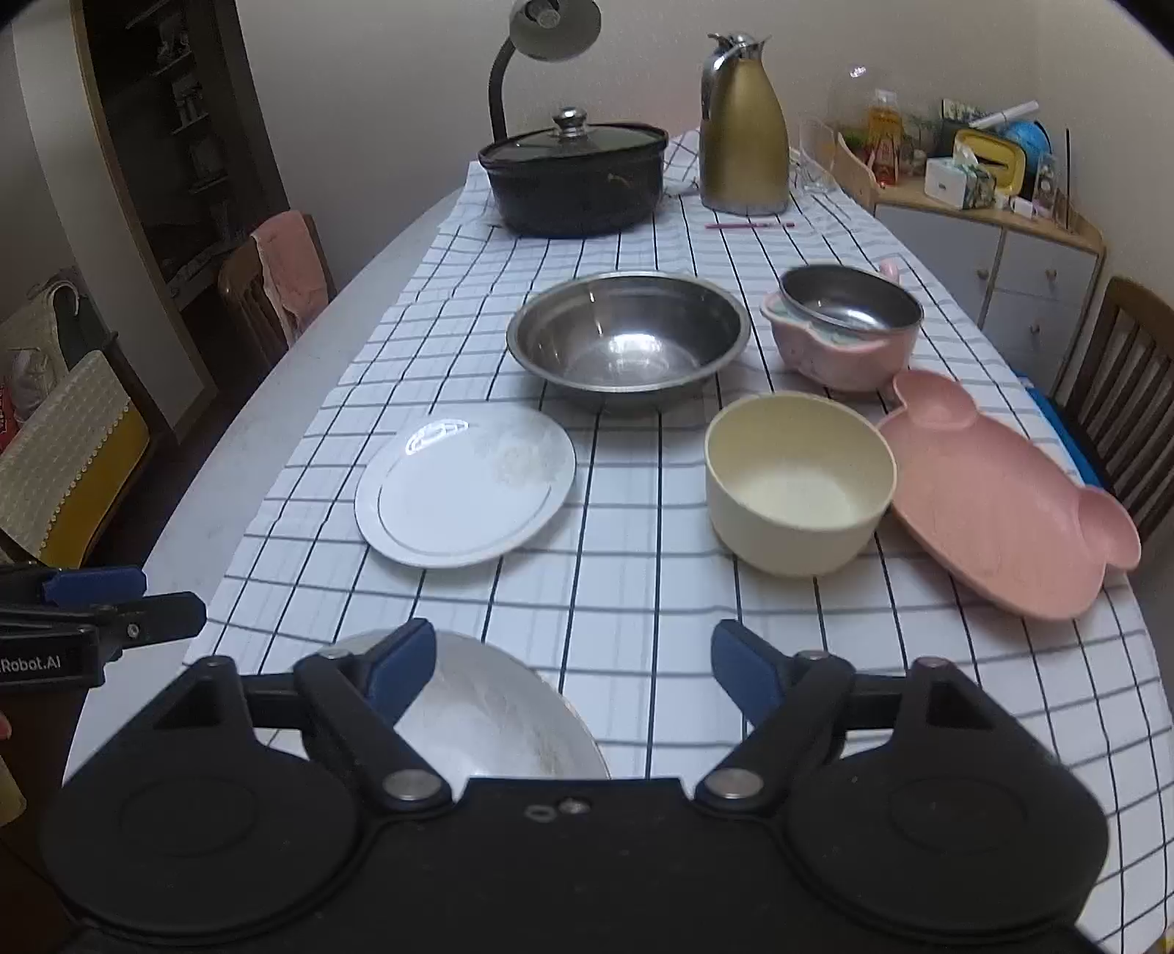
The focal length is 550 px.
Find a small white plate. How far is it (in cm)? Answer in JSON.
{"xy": [462, 488], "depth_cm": 36.9}
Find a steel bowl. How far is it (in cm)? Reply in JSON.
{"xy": [621, 339], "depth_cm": 47.2}
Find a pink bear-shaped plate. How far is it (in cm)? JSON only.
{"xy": [996, 511], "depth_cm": 29.5}
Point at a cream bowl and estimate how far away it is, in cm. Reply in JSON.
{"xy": [800, 478], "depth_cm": 33.4}
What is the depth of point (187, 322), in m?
2.503
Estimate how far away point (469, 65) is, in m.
0.850
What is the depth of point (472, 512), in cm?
35.3
